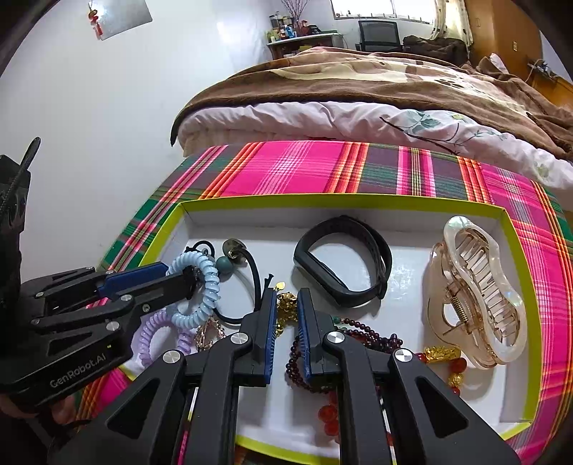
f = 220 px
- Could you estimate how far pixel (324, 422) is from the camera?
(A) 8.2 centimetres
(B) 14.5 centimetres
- (A)
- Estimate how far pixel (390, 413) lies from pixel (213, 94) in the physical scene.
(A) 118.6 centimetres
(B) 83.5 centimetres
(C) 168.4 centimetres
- (B)
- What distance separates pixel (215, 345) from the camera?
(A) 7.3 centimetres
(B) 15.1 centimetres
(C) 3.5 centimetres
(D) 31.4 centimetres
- (A)
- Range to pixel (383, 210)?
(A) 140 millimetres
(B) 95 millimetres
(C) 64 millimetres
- (A)
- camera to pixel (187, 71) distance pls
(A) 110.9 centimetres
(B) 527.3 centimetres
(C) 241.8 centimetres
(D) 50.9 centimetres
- (A)
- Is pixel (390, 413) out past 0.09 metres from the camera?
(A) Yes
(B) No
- (B)
